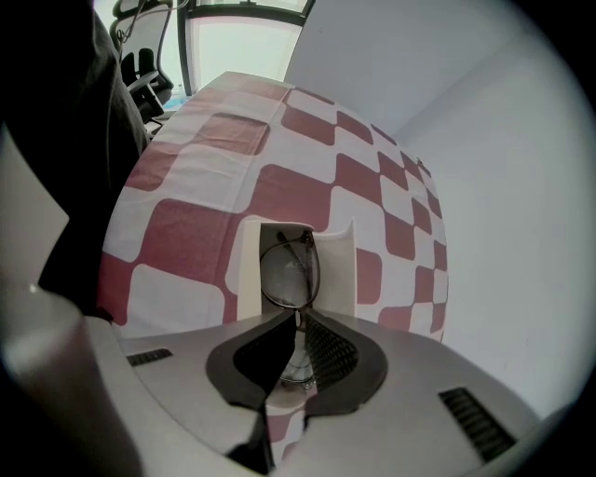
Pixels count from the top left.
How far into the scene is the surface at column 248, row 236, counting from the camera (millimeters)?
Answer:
About 114mm from the camera.
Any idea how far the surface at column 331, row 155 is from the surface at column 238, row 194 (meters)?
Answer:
Straight line: 0.140m.
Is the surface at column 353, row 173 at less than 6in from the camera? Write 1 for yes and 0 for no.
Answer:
0
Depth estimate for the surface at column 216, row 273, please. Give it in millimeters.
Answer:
Roughly 109mm from the viewpoint.
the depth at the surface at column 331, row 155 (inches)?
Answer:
It's about 7.1in away.
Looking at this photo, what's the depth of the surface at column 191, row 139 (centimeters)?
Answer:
Maybe 12.0cm.
